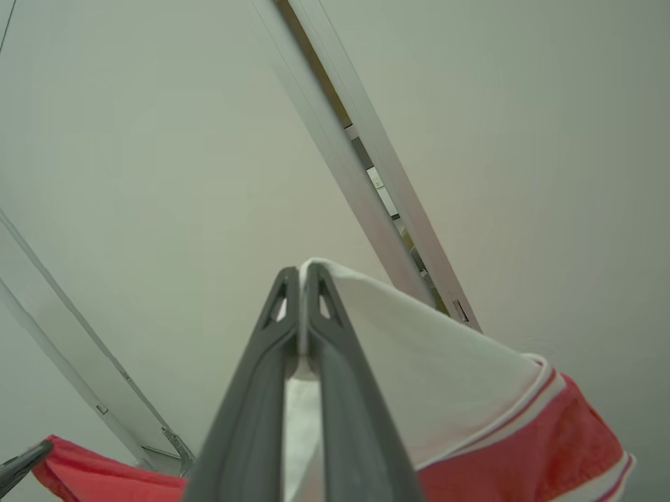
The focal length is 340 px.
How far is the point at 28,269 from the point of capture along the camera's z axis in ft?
2.76

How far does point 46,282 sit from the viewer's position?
0.84 m

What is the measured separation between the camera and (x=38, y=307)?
91.5cm

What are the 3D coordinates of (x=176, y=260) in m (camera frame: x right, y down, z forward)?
(-0.300, 0.018, 0.623)

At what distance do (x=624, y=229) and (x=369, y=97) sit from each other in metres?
0.29

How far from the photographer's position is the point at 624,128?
32.9cm

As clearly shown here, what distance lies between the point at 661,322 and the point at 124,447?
4.325 feet

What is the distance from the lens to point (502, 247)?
0.41m

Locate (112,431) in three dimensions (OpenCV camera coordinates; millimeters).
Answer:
(-704, 579, 1006)

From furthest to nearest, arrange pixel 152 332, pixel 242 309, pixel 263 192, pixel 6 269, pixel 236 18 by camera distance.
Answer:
pixel 6 269 > pixel 152 332 > pixel 242 309 > pixel 263 192 > pixel 236 18

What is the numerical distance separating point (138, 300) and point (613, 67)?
0.84 m

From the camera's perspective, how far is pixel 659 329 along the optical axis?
1.270 feet

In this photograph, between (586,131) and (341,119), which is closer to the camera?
(586,131)

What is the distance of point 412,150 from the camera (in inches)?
15.80

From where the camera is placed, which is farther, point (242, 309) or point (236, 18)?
point (242, 309)

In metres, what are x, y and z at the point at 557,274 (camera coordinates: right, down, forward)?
(0.242, 0.025, 0.401)

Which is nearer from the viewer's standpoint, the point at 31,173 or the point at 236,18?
the point at 236,18

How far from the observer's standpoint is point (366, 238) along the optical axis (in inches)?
18.52

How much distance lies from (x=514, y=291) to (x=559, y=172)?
0.14 m

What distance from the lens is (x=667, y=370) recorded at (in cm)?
40.0

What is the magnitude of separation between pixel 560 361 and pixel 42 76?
92.8 cm

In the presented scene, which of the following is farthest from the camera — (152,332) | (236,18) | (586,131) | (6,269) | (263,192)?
(6,269)

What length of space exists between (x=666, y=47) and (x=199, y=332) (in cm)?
75.8
